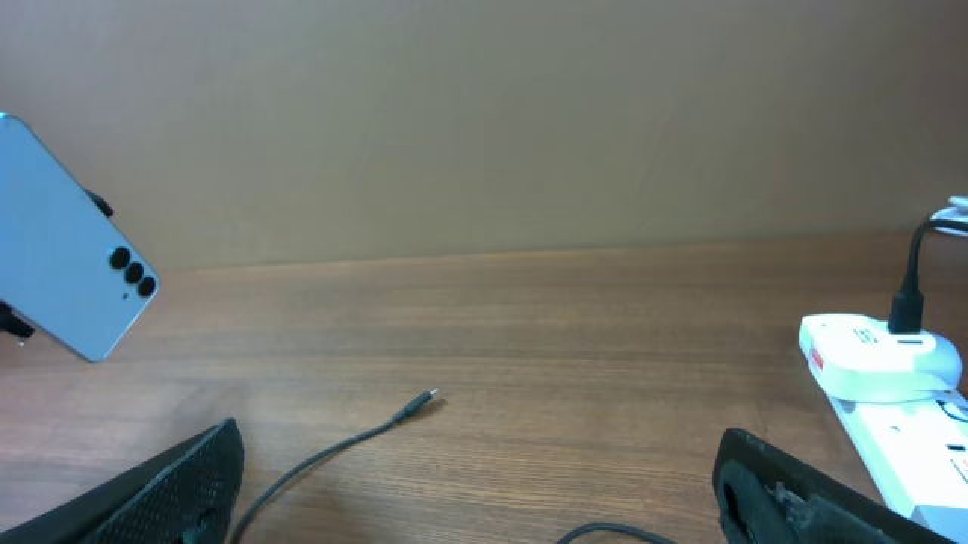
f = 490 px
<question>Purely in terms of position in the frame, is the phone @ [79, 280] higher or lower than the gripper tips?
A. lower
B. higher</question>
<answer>B</answer>
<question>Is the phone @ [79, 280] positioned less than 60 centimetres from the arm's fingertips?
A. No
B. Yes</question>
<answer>B</answer>
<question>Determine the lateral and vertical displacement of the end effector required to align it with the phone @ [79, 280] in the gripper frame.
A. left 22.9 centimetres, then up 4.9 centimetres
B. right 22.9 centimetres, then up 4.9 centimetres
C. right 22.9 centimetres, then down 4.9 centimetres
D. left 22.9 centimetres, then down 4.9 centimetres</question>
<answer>D</answer>
